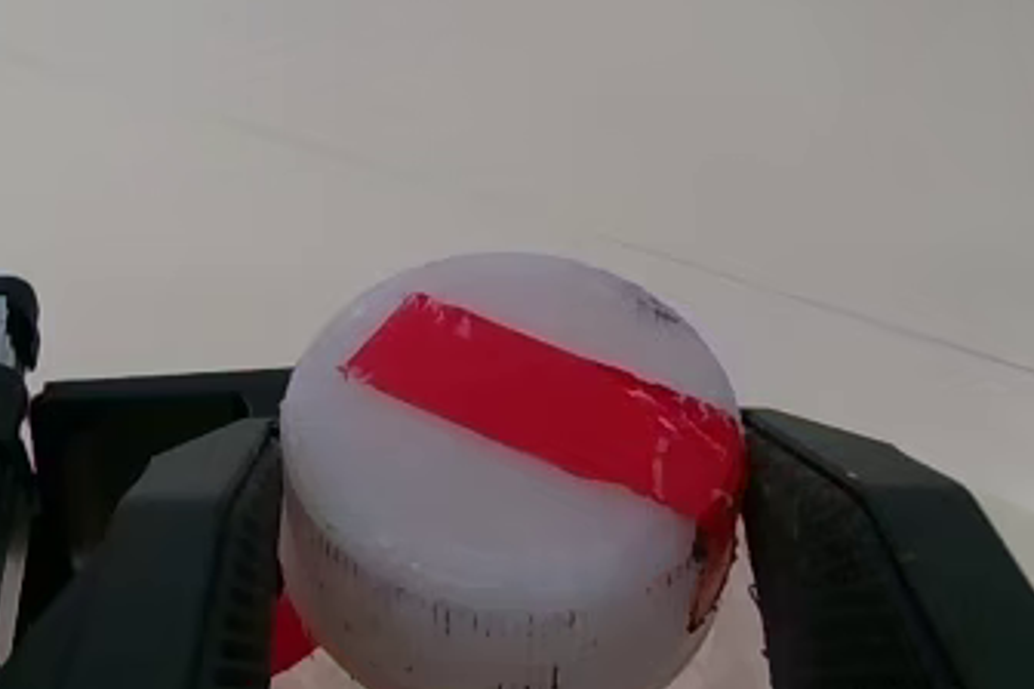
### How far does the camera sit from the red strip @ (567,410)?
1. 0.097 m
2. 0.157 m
1.

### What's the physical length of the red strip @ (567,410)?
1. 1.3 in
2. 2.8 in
1.

